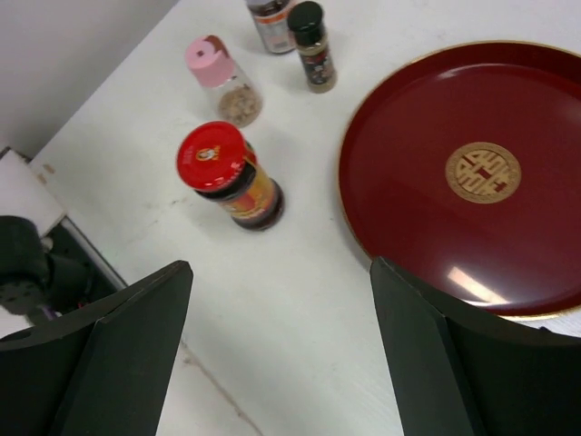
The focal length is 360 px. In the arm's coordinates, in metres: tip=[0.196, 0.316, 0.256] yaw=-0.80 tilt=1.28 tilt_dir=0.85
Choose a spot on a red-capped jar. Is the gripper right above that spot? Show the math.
Red-capped jar: at (219, 165)
Where the gripper would land: (349, 327)
Gap right in the picture ≈ -0.084 m
Gap up in the picture ≈ 0.120 m
Picture right, in the arm's axes = (cos(yaw), sin(yaw)) = (cos(-0.80), sin(-0.80)) = (0.697, -0.717)
Picture up, in the arm's axes = (-sin(yaw), cos(yaw)) = (0.717, 0.697)
Move = gap right * picture right + gap up * picture up = -0.084 * (0.697, -0.717) + 0.120 * (0.717, 0.697) = (0.027, 0.144) m
Target = tip + move = (0.196, 0.316) + (0.027, 0.144) = (0.223, 0.460) m
Distance to move = sqrt(0.027^2 + 0.144^2) = 0.147 m
Lined up (within 0.02 m)? 0.147 >= 0.02, so no
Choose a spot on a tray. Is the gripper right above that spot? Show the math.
Tray: at (460, 159)
Where the gripper would land: (349, 327)
Gap right in the picture ≈ 0.133 m
Gap up in the picture ≈ 0.165 m
Picture right, in the arm's axes = (cos(yaw), sin(yaw)) = (cos(-0.80), sin(-0.80)) = (0.697, -0.717)
Picture up, in the arm's axes = (-sin(yaw), cos(yaw)) = (0.717, 0.697)
Move = gap right * picture right + gap up * picture up = 0.133 * (0.697, -0.717) + 0.165 * (0.717, 0.697) = (0.211, 0.020) m
Target = tip + move = (0.196, 0.316) + (0.211, 0.020) = (0.407, 0.336) m
Distance to move = sqrt(0.211^2 + 0.020^2) = 0.212 m
Lined up (within 0.02 m)? 0.212 >= 0.02, so no
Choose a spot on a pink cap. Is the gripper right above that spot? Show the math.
Pink cap: at (209, 59)
Where the gripper would land: (349, 327)
Gap right in the picture ≈ -0.116 m
Gap up in the picture ≈ 0.272 m
Picture right, in the arm's axes = (cos(yaw), sin(yaw)) = (cos(-0.80), sin(-0.80)) = (0.697, -0.717)
Picture up, in the arm's axes = (-sin(yaw), cos(yaw)) = (0.717, 0.697)
Move = gap right * picture right + gap up * picture up = -0.116 * (0.697, -0.717) + 0.272 * (0.717, 0.697) = (0.114, 0.273) m
Target = tip + move = (0.196, 0.316) + (0.114, 0.273) = (0.310, 0.589) m
Distance to move = sqrt(0.114^2 + 0.273^2) = 0.296 m
Lined up (within 0.02 m)? 0.296 >= 0.02, so no
